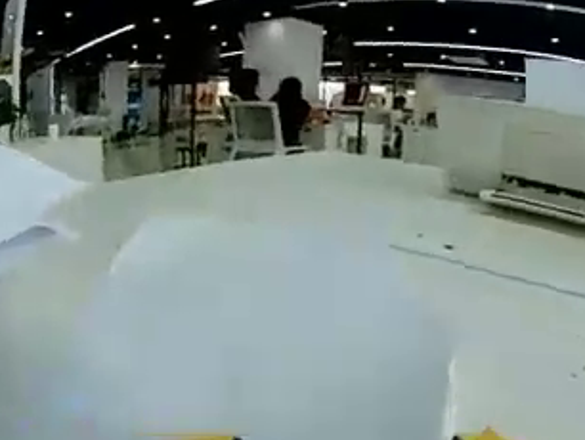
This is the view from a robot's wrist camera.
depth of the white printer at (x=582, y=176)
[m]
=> about 0.467 m
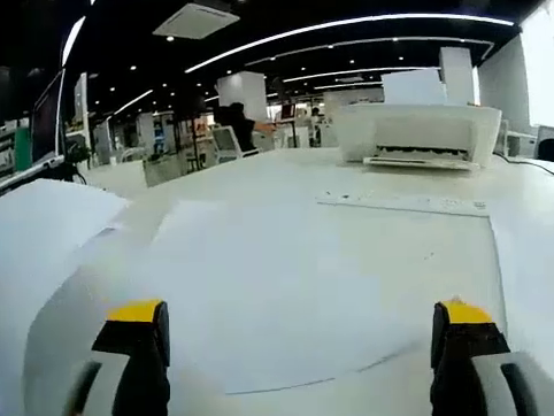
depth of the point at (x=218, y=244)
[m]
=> about 0.250 m
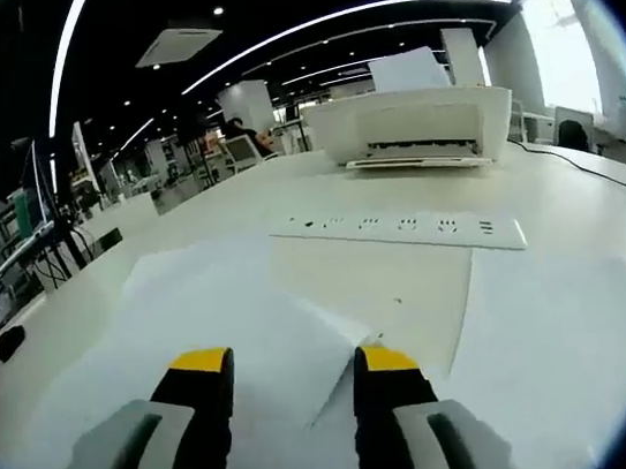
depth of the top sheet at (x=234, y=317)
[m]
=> about 0.168 m
